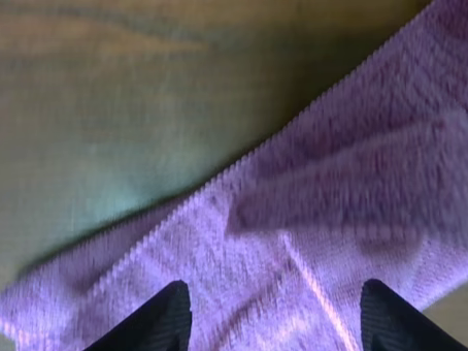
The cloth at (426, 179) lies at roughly 87 mm from the camera.
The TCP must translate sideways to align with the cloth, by 40 mm to the right.
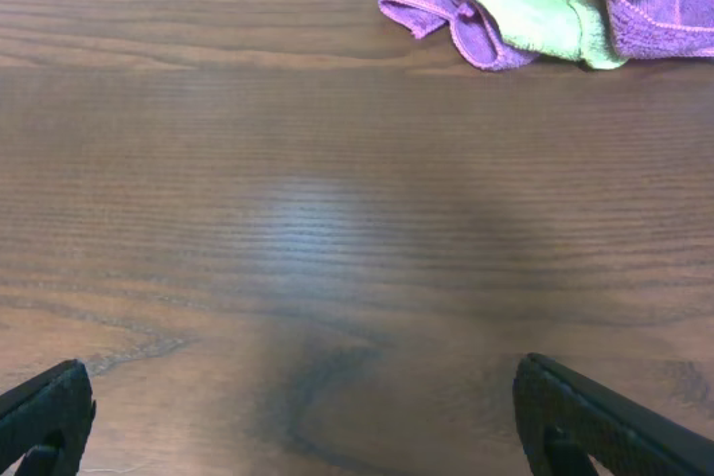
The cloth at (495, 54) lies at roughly 277 mm from the camera.
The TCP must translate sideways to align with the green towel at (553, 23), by 150 mm to the right.
